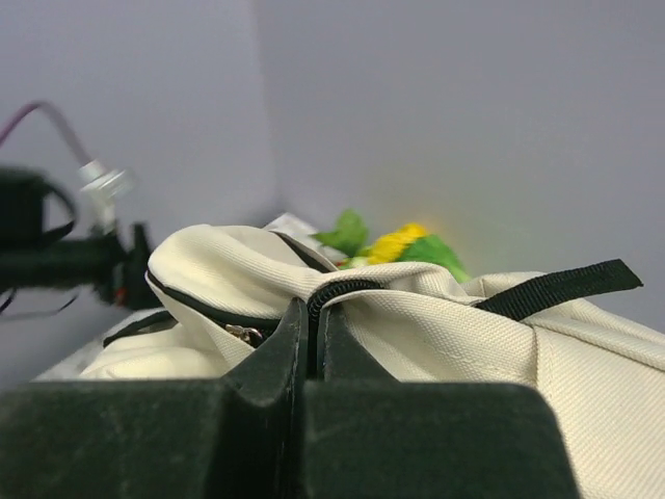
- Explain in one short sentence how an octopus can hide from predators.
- An octopus can change its skin's colour and texture to blend in with its surroundings.
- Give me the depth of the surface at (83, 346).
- 735 millimeters
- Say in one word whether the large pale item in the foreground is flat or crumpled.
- Crumpled
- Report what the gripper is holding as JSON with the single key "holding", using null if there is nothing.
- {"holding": "cream fabric with black trim"}
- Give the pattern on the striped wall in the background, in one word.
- Plain
